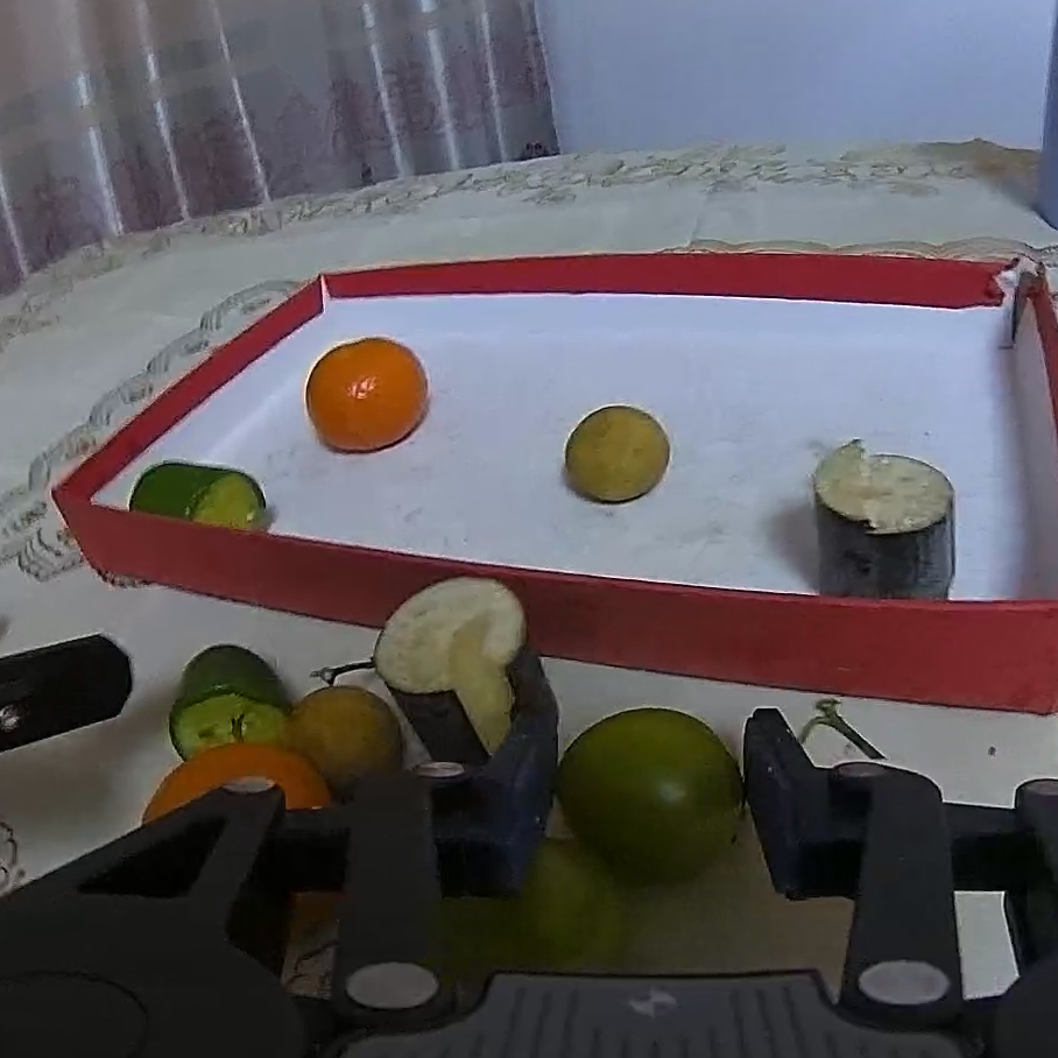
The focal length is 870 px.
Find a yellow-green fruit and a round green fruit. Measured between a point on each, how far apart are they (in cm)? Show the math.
Yellow-green fruit: pixel (615, 453), depth ~ 25.5 cm
Round green fruit: pixel (650, 812), depth ~ 13.1 cm
Gap across the image ~ 6.6 cm
Depth gap = 25.5 - 13.1 = 12.4 cm
Total distance = sqrt(gap across the image**2 + depth gap**2) = sqrt(6.6**2 + 12.4**2) = 14.0 cm
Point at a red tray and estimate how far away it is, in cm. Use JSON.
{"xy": [774, 637], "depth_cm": 18.8}
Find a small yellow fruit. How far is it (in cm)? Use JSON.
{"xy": [341, 736], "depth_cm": 17.8}
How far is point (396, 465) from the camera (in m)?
0.300
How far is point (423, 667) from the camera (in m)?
0.178
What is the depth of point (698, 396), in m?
0.313
